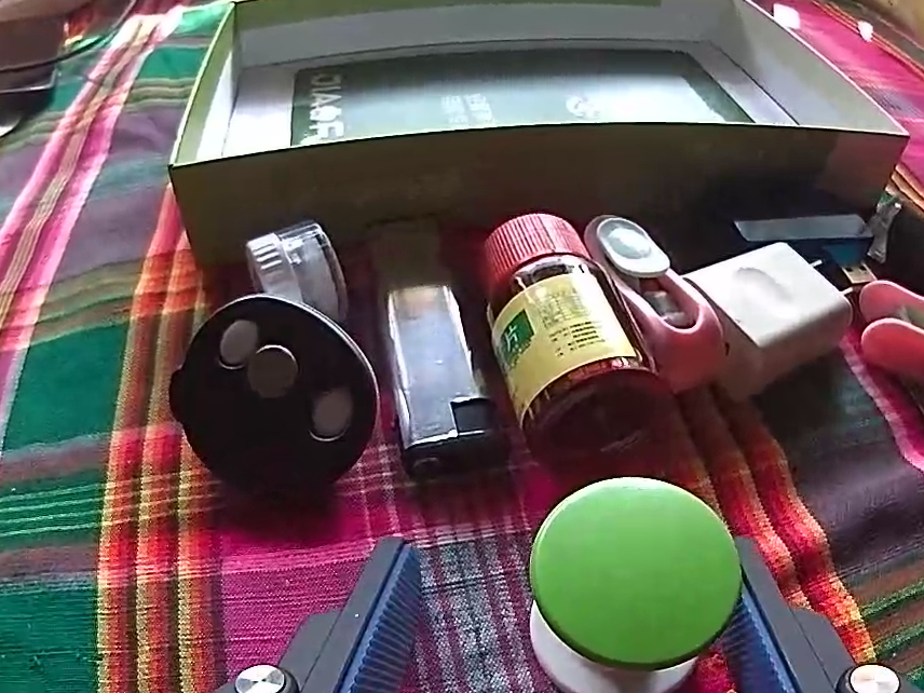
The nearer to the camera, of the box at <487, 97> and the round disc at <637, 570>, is the round disc.
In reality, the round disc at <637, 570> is 0.034 meters wide.
